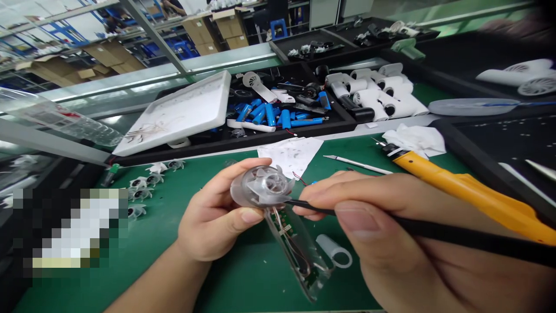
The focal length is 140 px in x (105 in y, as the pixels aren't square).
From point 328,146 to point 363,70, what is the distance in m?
0.332

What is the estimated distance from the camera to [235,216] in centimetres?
10.9

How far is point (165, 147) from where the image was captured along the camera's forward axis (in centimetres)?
31.1

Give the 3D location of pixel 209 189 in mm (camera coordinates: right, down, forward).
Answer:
(-59, 37, 117)

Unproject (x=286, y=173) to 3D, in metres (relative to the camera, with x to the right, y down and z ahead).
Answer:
(0.018, 0.041, 0.258)

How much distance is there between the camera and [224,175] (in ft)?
0.383

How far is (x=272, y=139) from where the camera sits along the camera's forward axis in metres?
0.278

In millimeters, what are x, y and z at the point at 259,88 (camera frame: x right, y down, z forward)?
(-43, -221, 338)

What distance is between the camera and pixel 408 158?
0.210 meters

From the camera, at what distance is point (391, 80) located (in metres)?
0.331

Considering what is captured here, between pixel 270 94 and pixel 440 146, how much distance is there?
1.159 ft

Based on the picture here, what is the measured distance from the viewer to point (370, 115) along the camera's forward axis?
0.280 metres

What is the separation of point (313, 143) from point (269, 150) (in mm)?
95

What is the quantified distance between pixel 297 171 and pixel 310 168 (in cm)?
2.5

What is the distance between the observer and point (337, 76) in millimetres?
386

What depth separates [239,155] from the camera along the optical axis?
11.80 inches

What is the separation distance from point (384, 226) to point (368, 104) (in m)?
0.365
